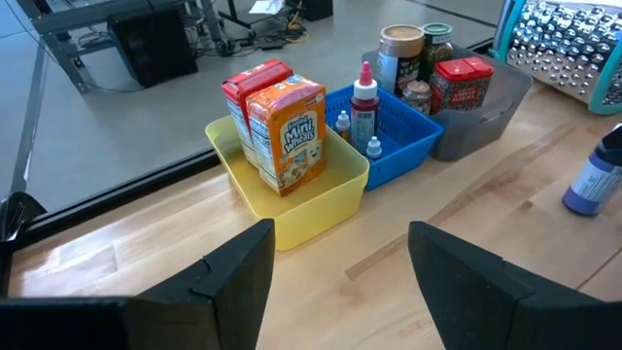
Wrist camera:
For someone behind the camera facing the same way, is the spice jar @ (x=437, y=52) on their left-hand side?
no

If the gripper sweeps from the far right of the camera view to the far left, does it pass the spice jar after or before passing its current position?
before

